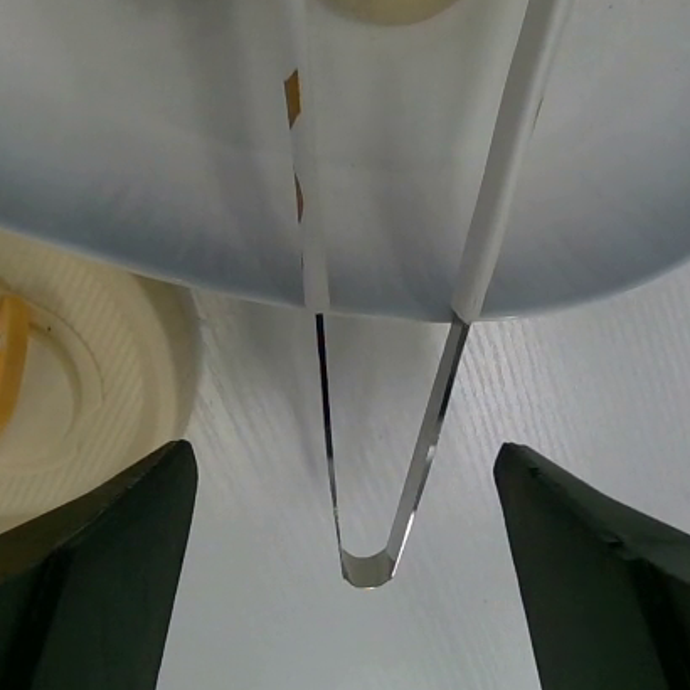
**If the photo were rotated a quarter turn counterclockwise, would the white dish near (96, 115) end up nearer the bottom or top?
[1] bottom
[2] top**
1

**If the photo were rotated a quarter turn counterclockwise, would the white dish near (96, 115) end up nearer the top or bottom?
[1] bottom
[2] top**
1

